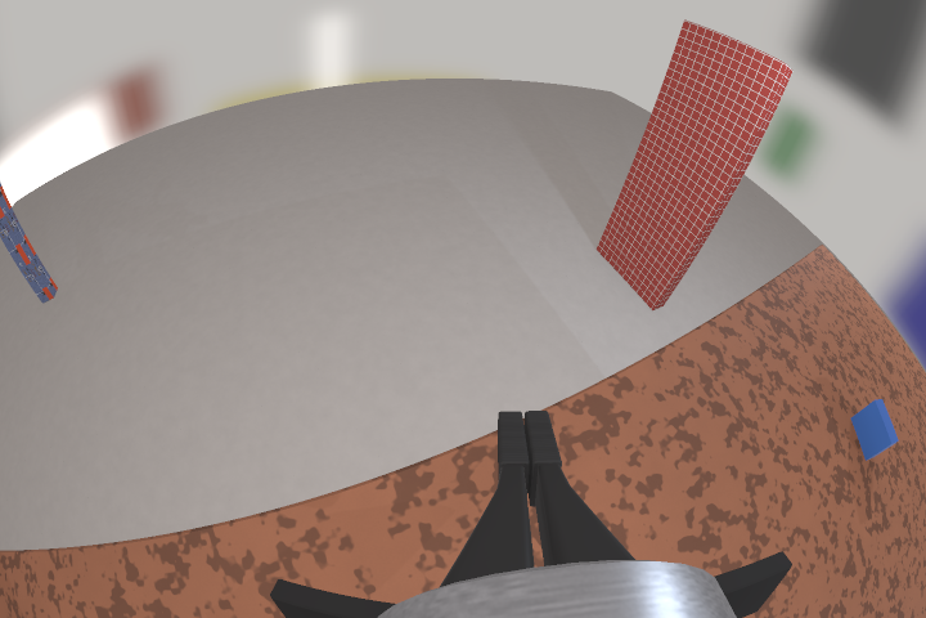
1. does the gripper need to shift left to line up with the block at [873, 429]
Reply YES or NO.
NO
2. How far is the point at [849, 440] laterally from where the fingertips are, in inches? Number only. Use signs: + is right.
11.2
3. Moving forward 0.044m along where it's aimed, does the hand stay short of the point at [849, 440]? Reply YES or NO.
NO
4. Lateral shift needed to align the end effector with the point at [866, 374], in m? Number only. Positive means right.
0.396
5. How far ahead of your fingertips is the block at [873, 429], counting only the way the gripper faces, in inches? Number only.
0.6
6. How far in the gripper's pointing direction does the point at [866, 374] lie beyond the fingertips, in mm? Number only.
91
